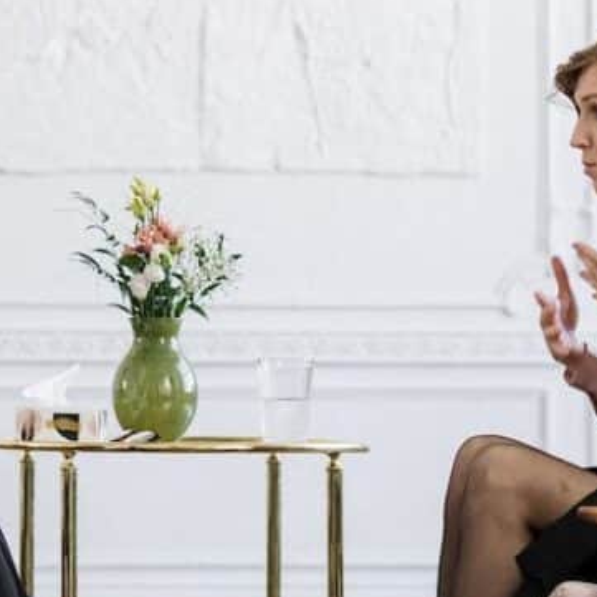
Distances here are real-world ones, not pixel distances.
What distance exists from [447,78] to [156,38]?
864 mm

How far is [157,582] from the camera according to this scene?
5.45 metres

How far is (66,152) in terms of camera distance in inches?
214

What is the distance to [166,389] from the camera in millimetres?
3201

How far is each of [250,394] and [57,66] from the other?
1099 mm

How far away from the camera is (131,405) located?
320 centimetres

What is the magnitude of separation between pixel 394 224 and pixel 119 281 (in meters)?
2.36

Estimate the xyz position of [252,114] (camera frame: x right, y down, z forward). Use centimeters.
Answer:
(-13, -53, 550)

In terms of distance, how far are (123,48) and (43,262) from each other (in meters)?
0.66

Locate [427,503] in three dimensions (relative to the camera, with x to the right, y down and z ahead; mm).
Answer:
(372, 592, 5563)

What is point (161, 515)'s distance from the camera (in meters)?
5.46

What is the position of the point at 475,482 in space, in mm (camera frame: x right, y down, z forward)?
(248, 258, 2709)

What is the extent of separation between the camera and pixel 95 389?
212 inches

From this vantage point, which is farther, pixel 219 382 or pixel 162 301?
pixel 219 382

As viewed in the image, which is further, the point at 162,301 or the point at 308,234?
the point at 308,234

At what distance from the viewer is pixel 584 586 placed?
98.3 inches

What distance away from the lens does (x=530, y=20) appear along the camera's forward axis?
18.5 feet

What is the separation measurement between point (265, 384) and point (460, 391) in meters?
2.40

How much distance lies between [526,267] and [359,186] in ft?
1.78

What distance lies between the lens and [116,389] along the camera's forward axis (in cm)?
323
